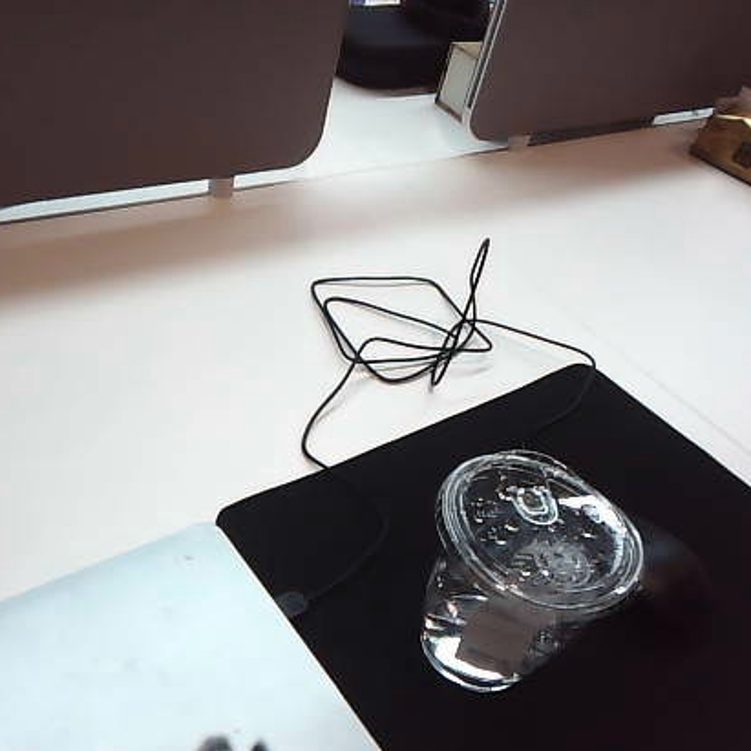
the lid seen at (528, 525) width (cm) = 9.3
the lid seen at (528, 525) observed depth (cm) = 38.8
